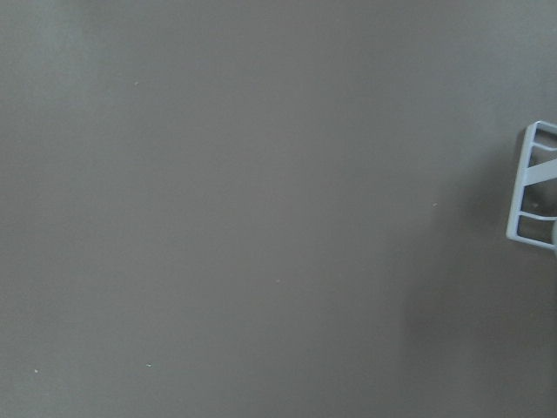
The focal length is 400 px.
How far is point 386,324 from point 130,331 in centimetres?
25.9

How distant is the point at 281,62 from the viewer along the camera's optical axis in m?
0.448

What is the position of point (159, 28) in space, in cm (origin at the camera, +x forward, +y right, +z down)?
(44.5, -13.1, -20.2)

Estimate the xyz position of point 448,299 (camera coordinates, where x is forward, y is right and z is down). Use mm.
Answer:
(424, 178, 92)

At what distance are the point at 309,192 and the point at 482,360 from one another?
9.82 inches

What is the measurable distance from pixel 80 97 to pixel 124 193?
0.379ft

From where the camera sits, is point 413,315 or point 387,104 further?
point 387,104

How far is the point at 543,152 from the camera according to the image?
17.41 inches

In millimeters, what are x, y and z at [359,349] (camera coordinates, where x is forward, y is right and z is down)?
(413, 82, 141)

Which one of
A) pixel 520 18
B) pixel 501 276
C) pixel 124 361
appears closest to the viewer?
pixel 124 361

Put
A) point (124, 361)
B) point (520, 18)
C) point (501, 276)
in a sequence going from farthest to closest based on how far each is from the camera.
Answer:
point (520, 18) → point (501, 276) → point (124, 361)

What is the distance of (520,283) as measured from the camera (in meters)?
0.431

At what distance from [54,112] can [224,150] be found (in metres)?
0.184

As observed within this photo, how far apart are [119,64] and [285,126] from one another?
19.1 centimetres

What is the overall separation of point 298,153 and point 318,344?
0.200m

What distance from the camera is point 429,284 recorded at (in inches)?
16.74

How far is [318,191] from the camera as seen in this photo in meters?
0.432

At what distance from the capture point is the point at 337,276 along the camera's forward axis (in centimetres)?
42.1

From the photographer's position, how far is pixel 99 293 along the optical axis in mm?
407

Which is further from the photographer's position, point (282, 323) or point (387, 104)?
point (387, 104)

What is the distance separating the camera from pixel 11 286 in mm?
403

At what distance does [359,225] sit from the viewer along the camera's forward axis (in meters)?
0.429
